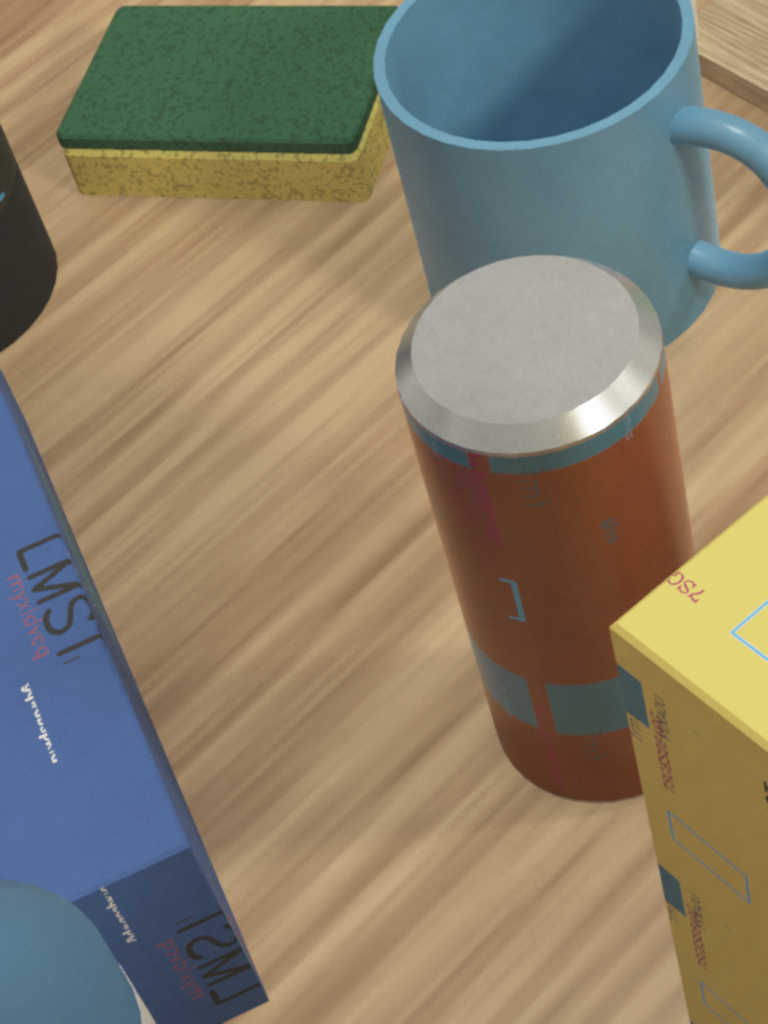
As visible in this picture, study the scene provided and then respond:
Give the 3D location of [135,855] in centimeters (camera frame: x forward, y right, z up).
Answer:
(44.5, -5.1, -7.0)

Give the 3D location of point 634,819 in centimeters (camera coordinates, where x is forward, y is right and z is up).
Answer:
(50.8, 5.8, -7.2)

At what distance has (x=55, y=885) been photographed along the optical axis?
444 millimetres

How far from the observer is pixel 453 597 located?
0.559m

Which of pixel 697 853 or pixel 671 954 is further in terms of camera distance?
pixel 671 954

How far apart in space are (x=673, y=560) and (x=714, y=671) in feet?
0.617

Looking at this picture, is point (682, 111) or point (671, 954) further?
point (682, 111)

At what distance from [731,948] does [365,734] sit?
224 mm

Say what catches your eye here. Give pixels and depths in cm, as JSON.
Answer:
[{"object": "sponge", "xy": [231, 104], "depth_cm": 66.2}]

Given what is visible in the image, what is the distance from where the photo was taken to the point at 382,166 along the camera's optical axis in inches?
26.40

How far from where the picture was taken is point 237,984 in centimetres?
48.6

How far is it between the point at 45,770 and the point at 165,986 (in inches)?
2.19

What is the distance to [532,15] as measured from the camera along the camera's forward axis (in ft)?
1.980

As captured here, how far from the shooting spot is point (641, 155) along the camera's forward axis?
0.548 m

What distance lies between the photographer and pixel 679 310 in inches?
23.41

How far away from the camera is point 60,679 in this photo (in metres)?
0.477

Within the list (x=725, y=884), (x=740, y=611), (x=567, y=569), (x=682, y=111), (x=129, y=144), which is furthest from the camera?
(x=129, y=144)

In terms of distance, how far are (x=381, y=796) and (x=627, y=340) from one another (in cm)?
15.4
